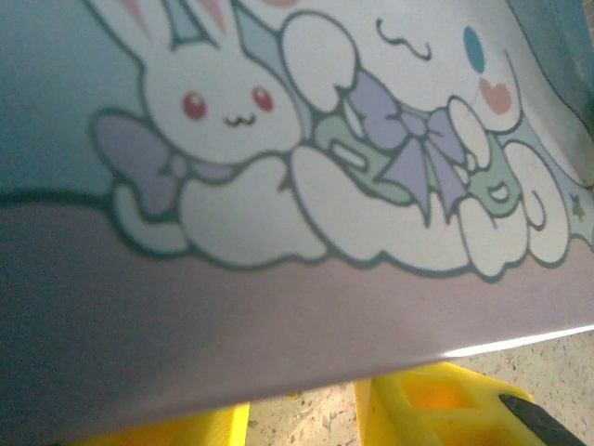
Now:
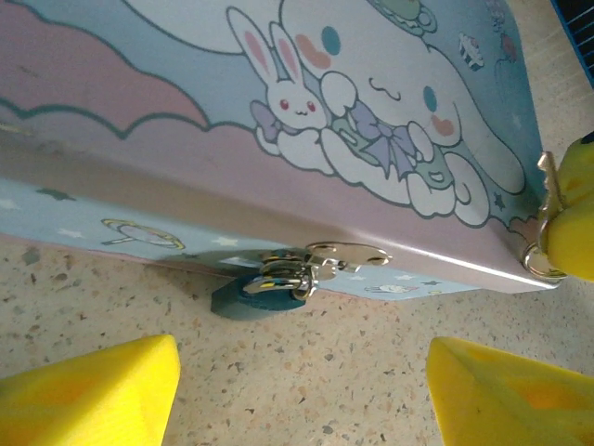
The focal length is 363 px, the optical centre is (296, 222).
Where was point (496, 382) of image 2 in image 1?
on the gripper
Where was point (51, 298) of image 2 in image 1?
out of view
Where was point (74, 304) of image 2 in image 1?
out of view
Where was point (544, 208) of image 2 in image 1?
out of view
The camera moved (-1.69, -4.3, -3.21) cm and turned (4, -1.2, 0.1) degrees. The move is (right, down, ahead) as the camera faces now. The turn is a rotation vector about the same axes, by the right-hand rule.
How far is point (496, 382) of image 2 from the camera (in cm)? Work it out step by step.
Match in image 1: it moves with the camera, so can't triangulate
Depth ≈ 6.6 cm
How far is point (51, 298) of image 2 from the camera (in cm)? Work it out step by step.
Match in image 1: out of view, so can't triangulate
Depth ≈ 10.3 cm
